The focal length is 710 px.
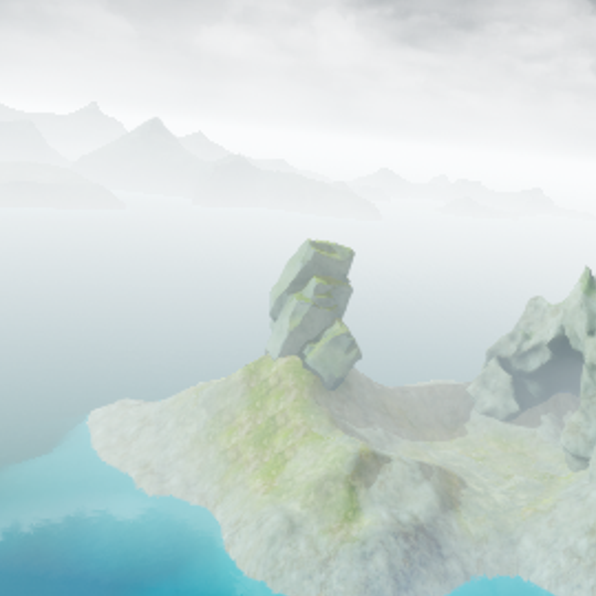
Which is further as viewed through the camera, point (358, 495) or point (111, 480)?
point (111, 480)

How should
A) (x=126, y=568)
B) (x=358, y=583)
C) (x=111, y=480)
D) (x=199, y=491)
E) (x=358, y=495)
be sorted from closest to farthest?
(x=358, y=583) < (x=358, y=495) < (x=126, y=568) < (x=199, y=491) < (x=111, y=480)

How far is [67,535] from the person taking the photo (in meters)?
80.2

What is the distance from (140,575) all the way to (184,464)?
12843mm

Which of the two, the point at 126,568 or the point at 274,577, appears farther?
the point at 126,568

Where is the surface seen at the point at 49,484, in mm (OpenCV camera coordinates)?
(-25860, 20640, 86763)

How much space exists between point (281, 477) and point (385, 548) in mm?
14742

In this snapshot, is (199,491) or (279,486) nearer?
(279,486)

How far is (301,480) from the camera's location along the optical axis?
239 feet

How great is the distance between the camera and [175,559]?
7558 cm

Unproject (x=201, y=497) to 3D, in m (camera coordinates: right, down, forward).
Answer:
(-9.03, 21.27, 79.76)

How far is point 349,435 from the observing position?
80962mm

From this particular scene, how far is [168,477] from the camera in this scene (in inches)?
3287

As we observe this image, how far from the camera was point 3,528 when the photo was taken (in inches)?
3199

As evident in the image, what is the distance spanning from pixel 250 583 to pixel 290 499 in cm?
811

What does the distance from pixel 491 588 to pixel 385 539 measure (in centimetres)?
1125

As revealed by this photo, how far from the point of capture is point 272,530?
67.7 m

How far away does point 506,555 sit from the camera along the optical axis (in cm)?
6717

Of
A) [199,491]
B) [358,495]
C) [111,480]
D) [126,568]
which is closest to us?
[358,495]

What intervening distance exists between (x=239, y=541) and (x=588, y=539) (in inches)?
1299

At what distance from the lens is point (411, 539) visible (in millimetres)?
65798

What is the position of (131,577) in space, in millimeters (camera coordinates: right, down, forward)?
(-14787, 26902, 74281)

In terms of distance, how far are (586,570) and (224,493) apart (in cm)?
3753
